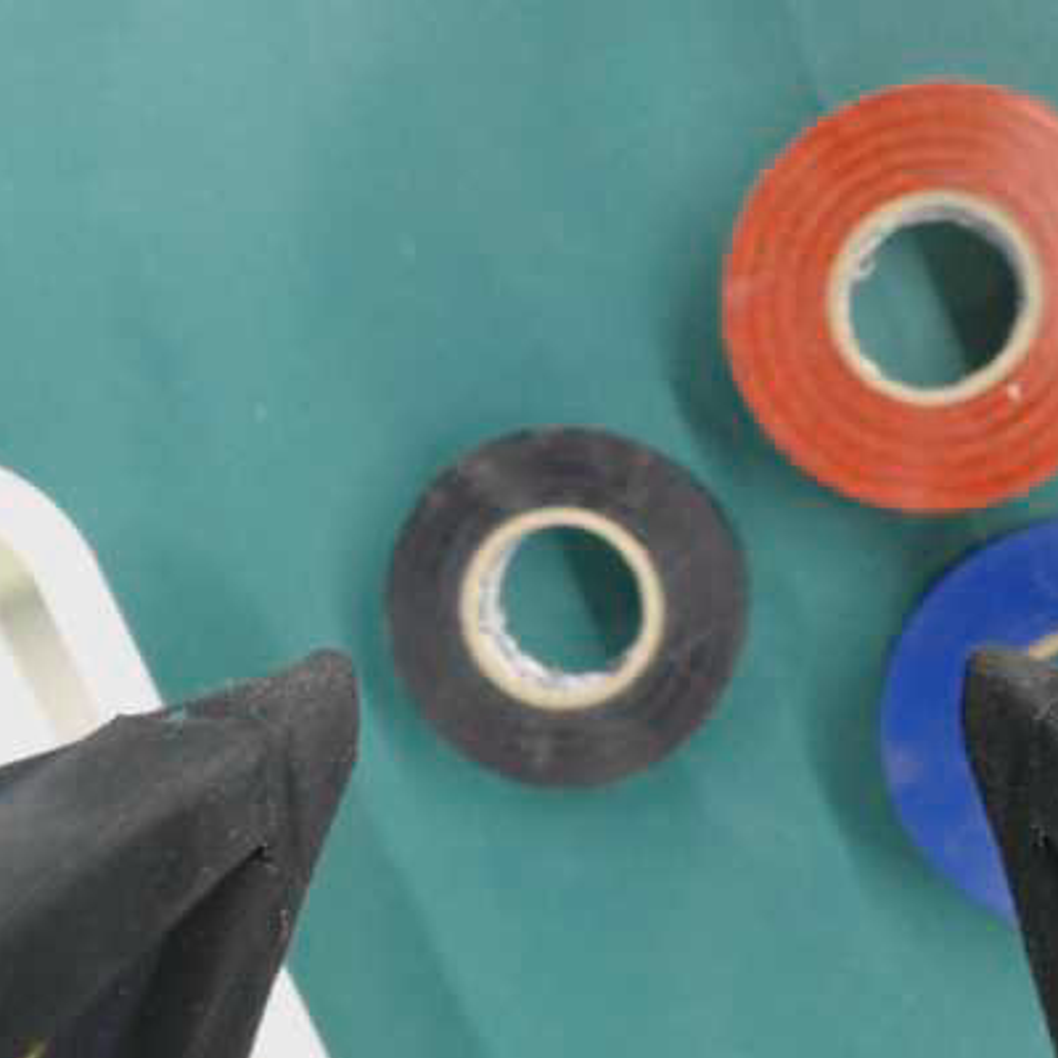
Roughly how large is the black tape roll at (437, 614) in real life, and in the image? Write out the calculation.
True size ~ 6.7 cm
Edge pixels: (567, 427), (567, 786)
Size in pixels = 786 - 427 = 359 px
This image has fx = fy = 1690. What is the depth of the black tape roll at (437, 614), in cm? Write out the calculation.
Distance = focal length * true size / size in pixels = 1690 * 6.7 / 359 = 31.5 cm
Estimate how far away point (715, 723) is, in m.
0.33
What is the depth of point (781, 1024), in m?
0.34
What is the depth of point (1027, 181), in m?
0.29
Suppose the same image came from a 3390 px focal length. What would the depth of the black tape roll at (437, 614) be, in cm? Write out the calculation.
Distance = focal length * true size / size in pixels = 3390 * 6.7 / 359 = 63.3 cm
